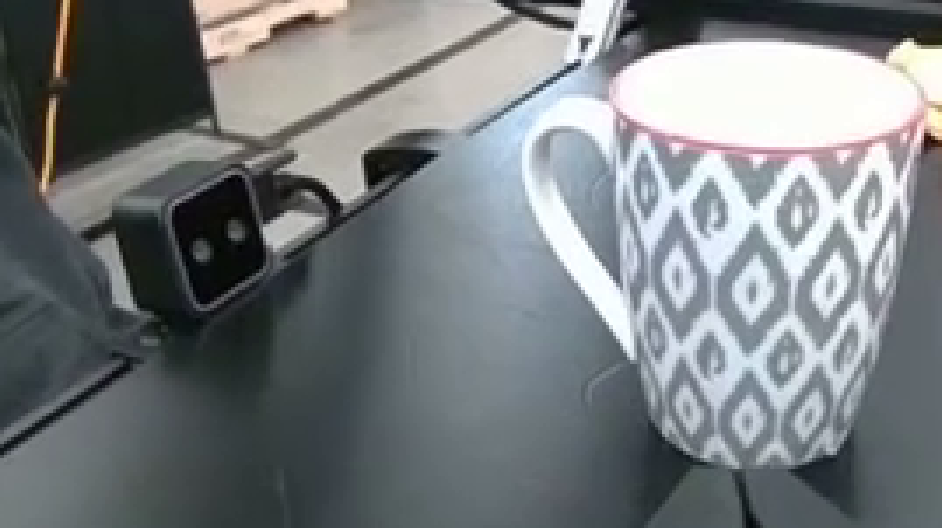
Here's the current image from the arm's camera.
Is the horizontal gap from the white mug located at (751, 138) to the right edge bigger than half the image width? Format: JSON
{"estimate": "no"}
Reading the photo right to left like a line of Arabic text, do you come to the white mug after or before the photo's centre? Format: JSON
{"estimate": "before"}
